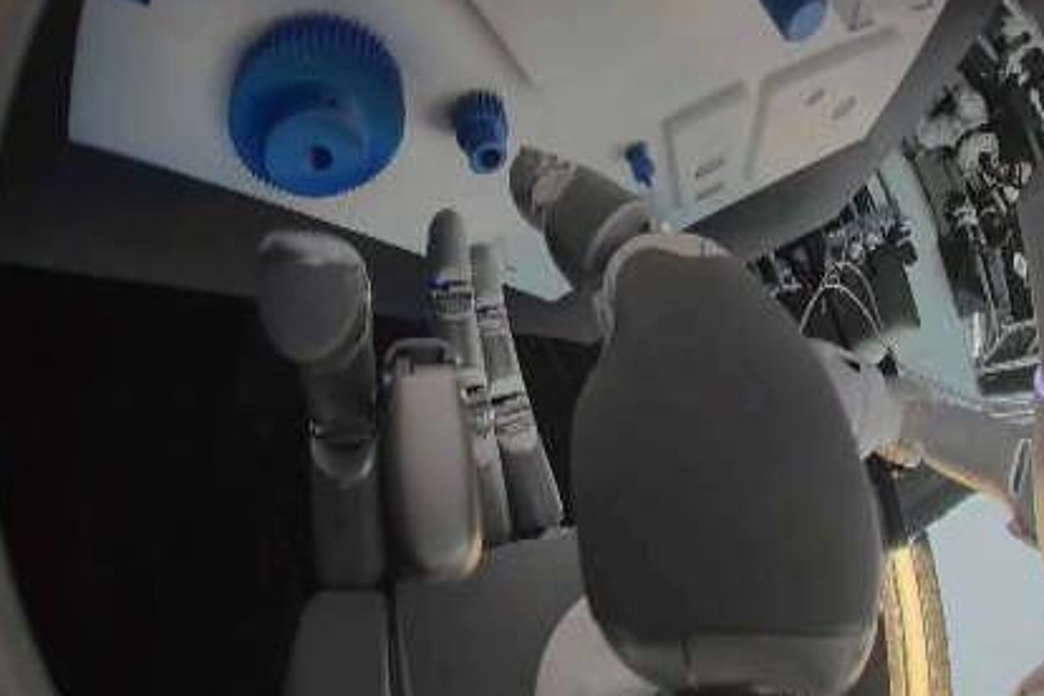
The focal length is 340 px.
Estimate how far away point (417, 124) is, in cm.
12.1
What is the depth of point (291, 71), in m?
0.06
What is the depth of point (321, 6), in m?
0.07
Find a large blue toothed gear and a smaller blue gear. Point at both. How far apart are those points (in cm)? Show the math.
Large blue toothed gear: pixel (316, 104), depth ≈ 7.2 cm
Smaller blue gear: pixel (480, 119), depth ≈ 11.7 cm
Difference in the image plane ≈ 4.0 cm
Depth difference = 11.7 - 7.2 = 4.5 cm
Straight-line distance = √(difference in the image plane² + depth difference²) = √(4.0² + 4.5²) = 6.0 cm
